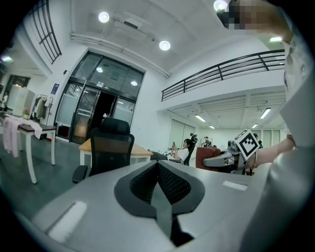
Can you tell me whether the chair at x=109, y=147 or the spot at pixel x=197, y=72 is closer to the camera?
The chair at x=109, y=147.
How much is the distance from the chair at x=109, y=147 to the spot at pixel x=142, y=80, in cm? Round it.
421 cm.
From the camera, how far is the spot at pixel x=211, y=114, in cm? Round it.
355 cm.
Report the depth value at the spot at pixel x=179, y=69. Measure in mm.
3553 mm.
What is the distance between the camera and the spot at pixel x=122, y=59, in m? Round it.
2.95 m.
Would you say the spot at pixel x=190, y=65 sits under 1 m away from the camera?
No.
